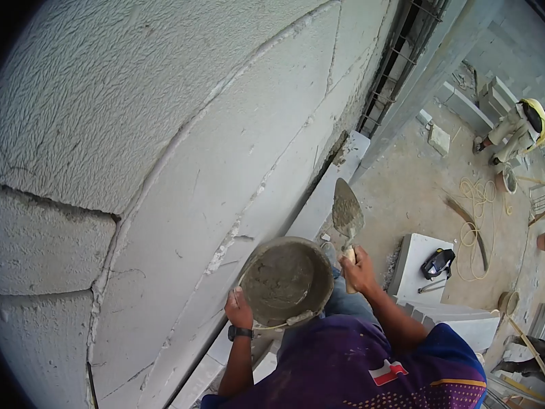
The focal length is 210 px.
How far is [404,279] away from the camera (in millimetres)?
1050

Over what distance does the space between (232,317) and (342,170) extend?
2.169 ft

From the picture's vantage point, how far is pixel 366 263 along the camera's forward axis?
46.0cm

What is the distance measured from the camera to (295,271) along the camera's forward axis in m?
0.69

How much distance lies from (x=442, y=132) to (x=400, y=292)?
4.512ft

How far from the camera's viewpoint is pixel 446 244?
1.02m

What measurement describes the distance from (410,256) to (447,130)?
1.32m

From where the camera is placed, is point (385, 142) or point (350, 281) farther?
point (385, 142)

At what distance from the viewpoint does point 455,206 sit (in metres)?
1.24

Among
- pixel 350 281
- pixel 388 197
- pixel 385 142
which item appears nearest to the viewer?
pixel 350 281

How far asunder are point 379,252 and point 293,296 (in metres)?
0.91

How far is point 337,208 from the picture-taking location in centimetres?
56.2

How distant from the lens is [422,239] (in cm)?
106.1

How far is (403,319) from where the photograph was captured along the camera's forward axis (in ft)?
1.12

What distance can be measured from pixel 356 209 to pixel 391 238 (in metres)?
0.99

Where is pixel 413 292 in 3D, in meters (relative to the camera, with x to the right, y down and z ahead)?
(0.874, 0.557, 1.005)

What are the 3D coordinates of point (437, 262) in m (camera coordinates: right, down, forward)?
(1.046, 0.371, 0.987)

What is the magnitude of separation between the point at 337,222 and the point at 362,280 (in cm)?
18.4

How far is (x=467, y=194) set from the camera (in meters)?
1.22

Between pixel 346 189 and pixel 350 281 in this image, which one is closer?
pixel 350 281

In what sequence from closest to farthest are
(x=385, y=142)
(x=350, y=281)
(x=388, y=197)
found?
(x=350, y=281), (x=385, y=142), (x=388, y=197)

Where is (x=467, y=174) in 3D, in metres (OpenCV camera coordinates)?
(1.748, -0.293, 1.256)
